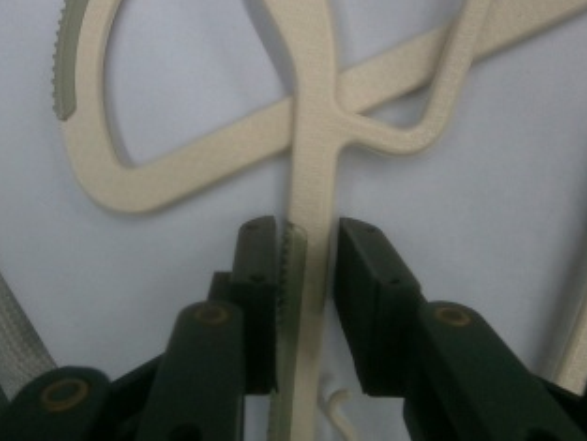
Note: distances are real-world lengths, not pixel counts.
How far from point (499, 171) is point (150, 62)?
0.093m

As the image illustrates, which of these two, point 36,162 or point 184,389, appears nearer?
point 184,389

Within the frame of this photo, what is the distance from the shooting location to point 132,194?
0.336 ft

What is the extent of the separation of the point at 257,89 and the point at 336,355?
2.72 inches

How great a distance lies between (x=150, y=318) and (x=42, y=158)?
5.1cm

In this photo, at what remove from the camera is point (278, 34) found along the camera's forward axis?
0.102 meters

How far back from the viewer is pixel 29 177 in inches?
4.05

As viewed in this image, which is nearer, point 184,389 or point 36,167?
point 184,389

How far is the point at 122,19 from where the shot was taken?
100mm

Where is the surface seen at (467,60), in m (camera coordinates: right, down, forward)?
(0.043, -0.040, 0.103)

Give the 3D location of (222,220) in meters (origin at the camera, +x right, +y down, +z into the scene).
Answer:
(-0.019, 0.000, 0.106)

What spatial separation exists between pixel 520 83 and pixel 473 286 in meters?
0.053

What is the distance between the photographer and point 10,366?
159mm

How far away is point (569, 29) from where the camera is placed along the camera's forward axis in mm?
105

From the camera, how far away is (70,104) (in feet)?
0.329

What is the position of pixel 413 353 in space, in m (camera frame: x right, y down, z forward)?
(0.020, 0.022, 0.069)

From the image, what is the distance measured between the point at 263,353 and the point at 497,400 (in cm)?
3.6

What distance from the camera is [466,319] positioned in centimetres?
6.7

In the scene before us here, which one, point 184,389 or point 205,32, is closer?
point 184,389

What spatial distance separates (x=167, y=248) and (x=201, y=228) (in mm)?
11

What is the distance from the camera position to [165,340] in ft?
0.355
